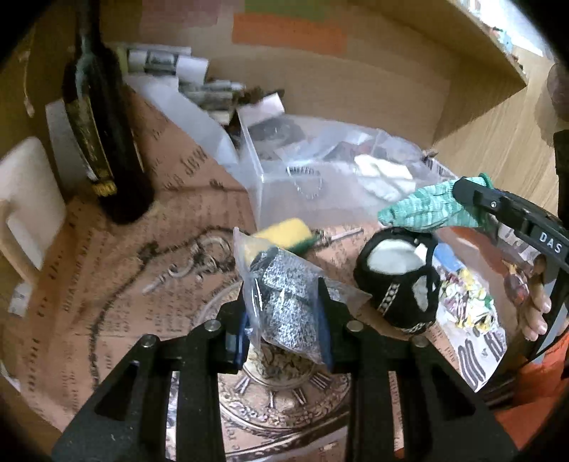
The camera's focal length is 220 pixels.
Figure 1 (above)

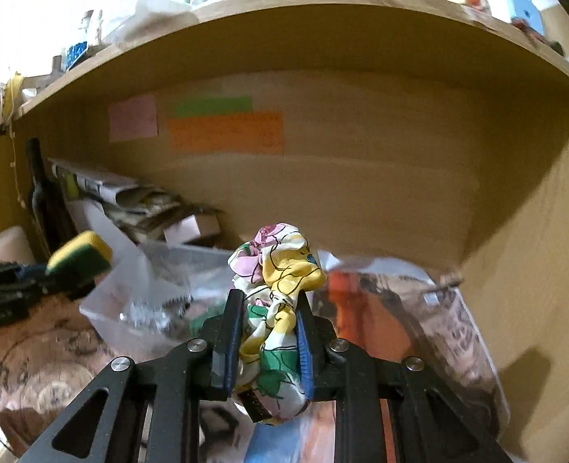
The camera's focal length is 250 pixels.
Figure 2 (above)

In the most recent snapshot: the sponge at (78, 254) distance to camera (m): 0.157
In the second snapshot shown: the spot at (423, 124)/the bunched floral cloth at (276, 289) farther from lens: spot at (423, 124)
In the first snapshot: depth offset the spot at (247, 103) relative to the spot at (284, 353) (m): 0.159
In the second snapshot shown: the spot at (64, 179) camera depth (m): 0.307
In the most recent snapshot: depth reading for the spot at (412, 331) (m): 0.296
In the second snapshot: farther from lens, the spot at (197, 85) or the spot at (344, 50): spot at (197, 85)
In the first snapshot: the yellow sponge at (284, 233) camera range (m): 0.179
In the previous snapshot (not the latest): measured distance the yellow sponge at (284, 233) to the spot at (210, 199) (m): 0.119
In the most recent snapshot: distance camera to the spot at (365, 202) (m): 0.359
